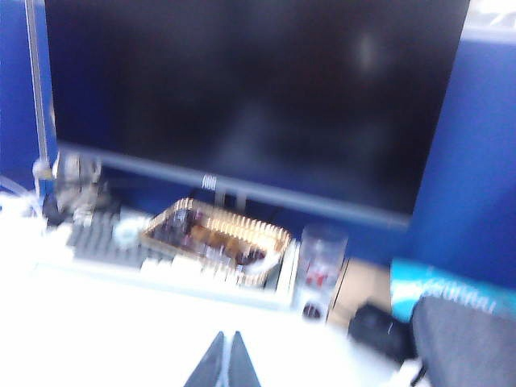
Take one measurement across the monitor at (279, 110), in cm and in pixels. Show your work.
Real size: about 60.8 cm
Edge pixels: (55, 110), (440, 110)
Size in the image = 440 - 55 = 385 px
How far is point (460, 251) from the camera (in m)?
0.623
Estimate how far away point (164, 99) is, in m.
0.569
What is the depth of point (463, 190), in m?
0.589
